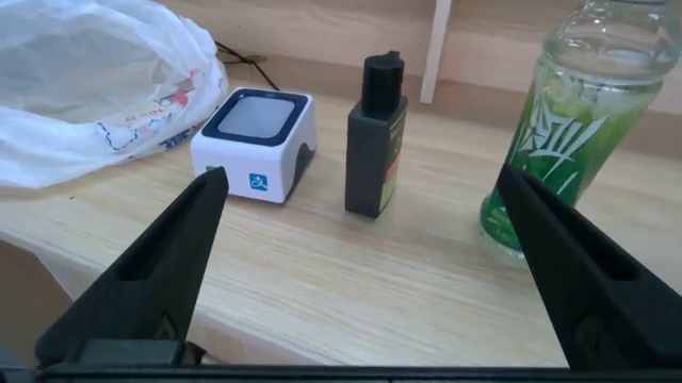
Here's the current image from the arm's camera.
I'd like the distance from the camera to the surface at (390, 232).
A. 20 in
B. 33 in
C. 13 in
D. 52 in
Answer: C
In this picture, how far from the camera is the surface at (502, 226)?
A. 16 in
B. 25 in
C. 7 in
D. 11 in
Answer: D
What depth would a depth sensor at the camera report for the surface at (636, 170)?
A. 31 in
B. 4 in
C. 8 in
D. 16 in
Answer: D
Checking: how far is the surface at (638, 193) from my camera right now?
A. 10 in
B. 15 in
Answer: B
Figure out whether the surface at (102, 186) or the surface at (514, 270) is nearer the camera.
A. the surface at (514, 270)
B. the surface at (102, 186)
Answer: A
